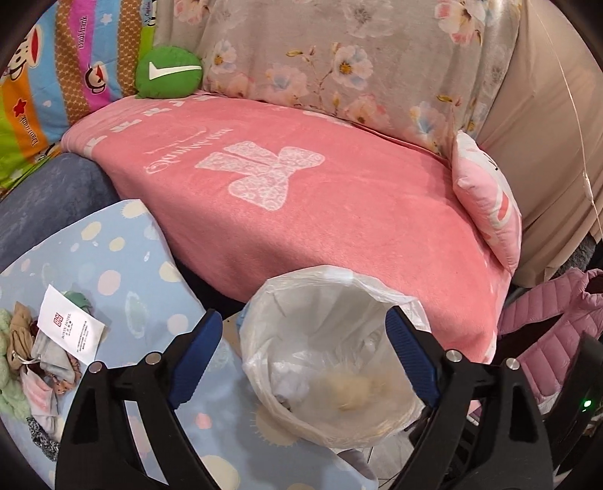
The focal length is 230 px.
- farther from viewpoint the green round cushion seen at [168, 72] vs the pink blanket seen at [338, 211]: the green round cushion
- the white bag-lined bin seen at [331, 362] observed depth: 15.6 inches
- direct distance the blue spotted bench seen at [124, 264]–the white bag-lined bin seen at [331, 362]: 15.8 inches
- more distant: the pink pillow seen at [485, 204] or the blue spotted bench seen at [124, 264]: the pink pillow
- the spot at [399, 97] z-depth: 26.0 inches
